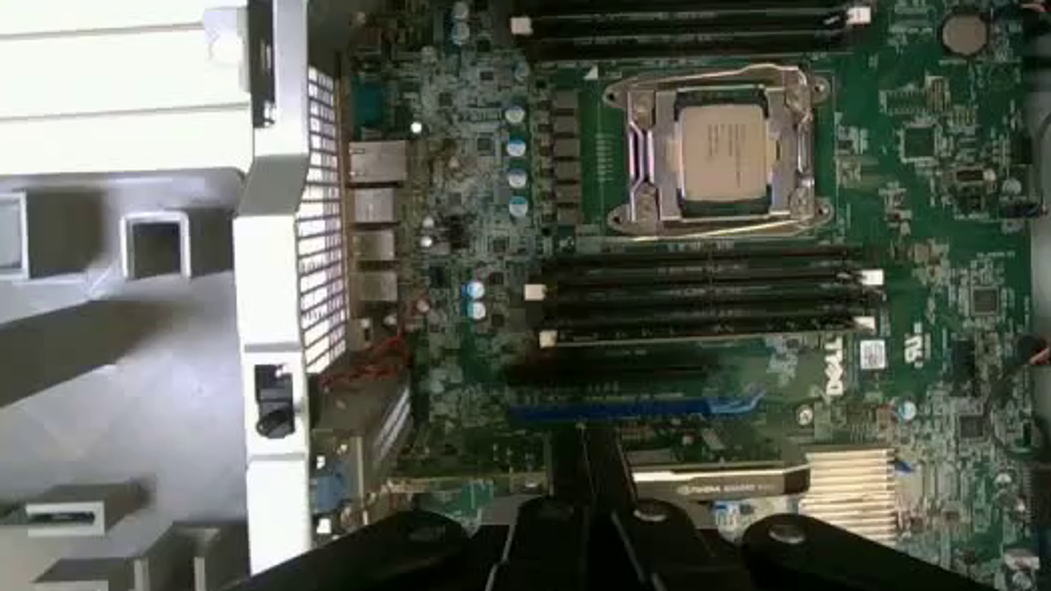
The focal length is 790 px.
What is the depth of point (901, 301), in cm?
35.9
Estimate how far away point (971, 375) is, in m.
0.358
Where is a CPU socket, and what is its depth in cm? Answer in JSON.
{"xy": [719, 139], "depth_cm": 35.0}
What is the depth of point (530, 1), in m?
0.346
